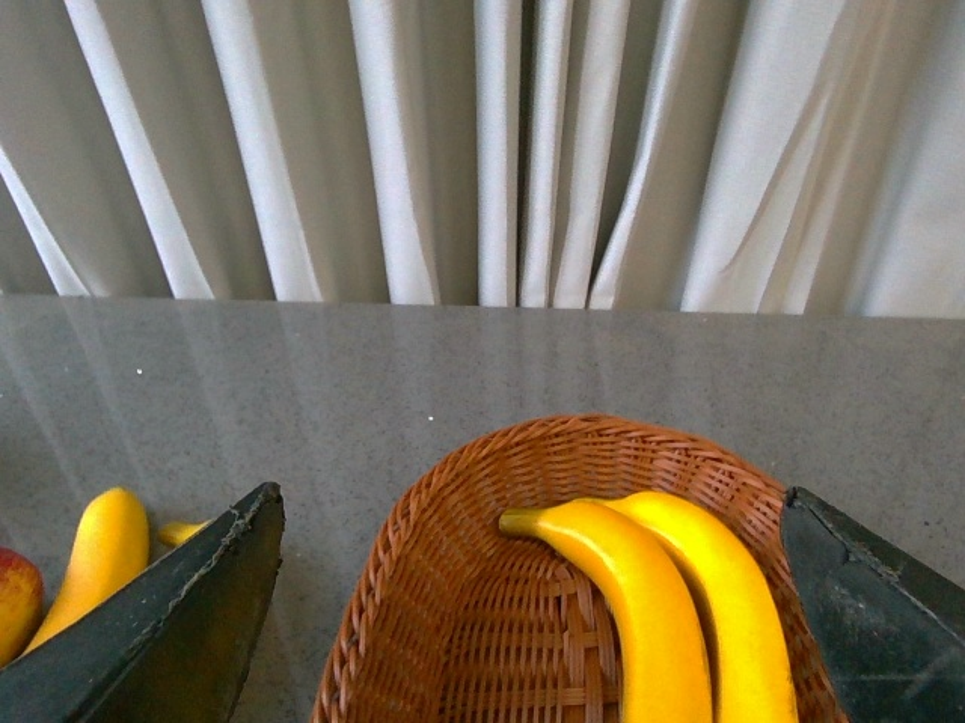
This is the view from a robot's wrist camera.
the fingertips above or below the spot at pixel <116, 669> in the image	above
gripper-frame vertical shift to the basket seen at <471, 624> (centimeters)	down 21.5
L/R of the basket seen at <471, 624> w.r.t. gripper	left
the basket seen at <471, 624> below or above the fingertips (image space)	below
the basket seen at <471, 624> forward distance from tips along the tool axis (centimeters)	13.7
